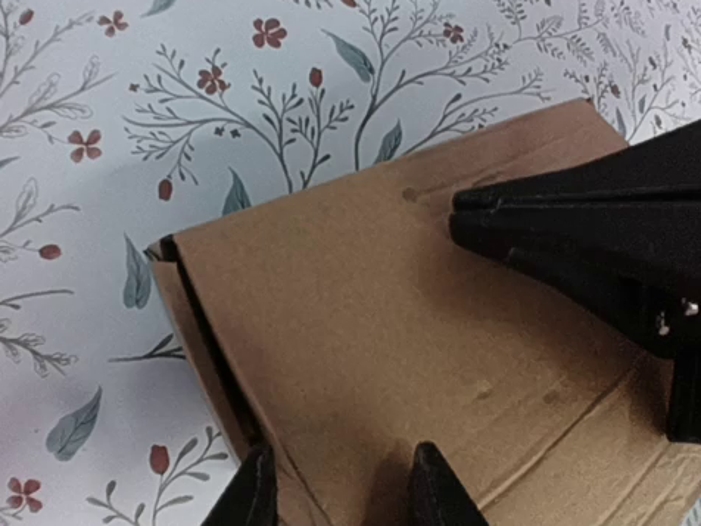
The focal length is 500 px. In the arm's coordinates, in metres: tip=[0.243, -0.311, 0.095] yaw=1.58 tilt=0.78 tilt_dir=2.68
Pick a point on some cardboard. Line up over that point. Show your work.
Cardboard: pixel (349, 339)
Spot straight below the gripper: (341, 466)
Gap right in the image ~ 0.006 m
Gap up in the image ~ 0.027 m
Image right, in the arm's axes = (cos(yaw), sin(yaw)) = (cos(1.58), sin(1.58)) = (-0.009, 1.000)
Image up, in the arm's axes = (-sin(yaw), cos(yaw)) = (-1.000, -0.009)
Move = gap right * image right + gap up * image up = 0.006 * (-0.009, 1.000) + 0.027 * (-1.000, -0.009) = (-0.027, 0.006) m
New position = tip + move = (0.243, -0.311) + (-0.027, 0.006) = (0.216, -0.305) m
Distance to move = sqrt((-0.027)**2 + 0.006**2) = 0.028 m
Lined up to begin with (within 0.02 m)? 0.028 >= 0.02, so no
